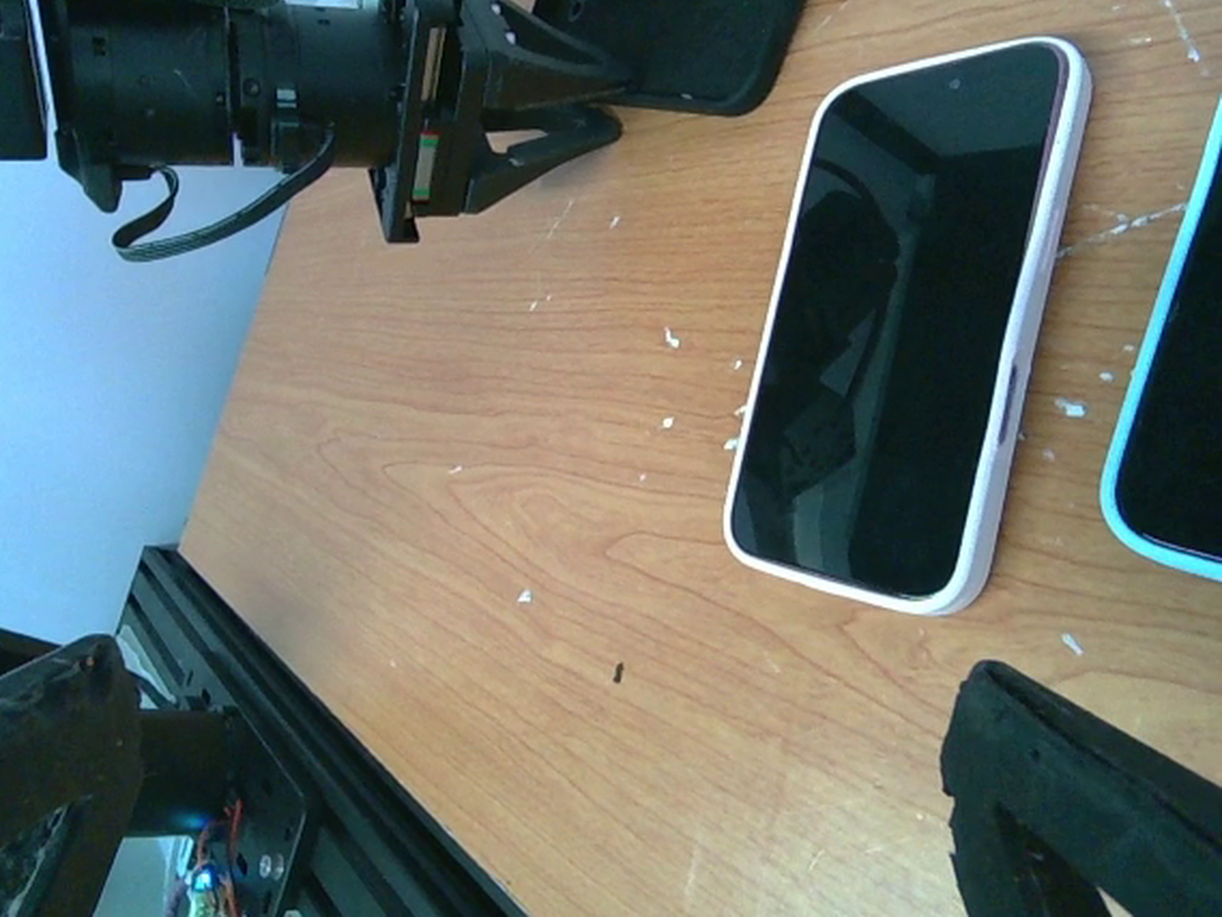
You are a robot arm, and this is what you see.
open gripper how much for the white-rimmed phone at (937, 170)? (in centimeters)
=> 7.6 cm
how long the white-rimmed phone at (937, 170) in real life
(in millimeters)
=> 151 mm
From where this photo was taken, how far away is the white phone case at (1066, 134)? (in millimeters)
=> 201 mm
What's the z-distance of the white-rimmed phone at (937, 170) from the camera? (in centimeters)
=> 22.5 cm
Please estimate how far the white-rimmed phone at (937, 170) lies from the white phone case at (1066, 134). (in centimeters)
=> 3.1 cm
